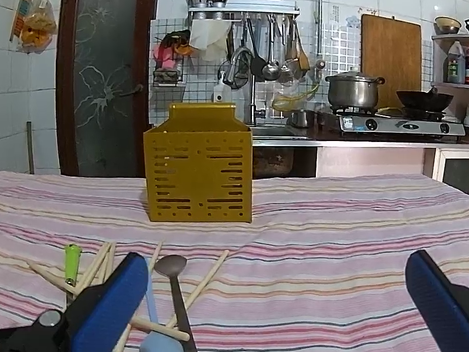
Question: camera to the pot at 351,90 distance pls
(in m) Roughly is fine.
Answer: Roughly 1.4 m.

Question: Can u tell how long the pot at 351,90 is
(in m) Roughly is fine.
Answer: Roughly 0.2 m.

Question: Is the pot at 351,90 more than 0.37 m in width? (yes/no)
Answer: No.

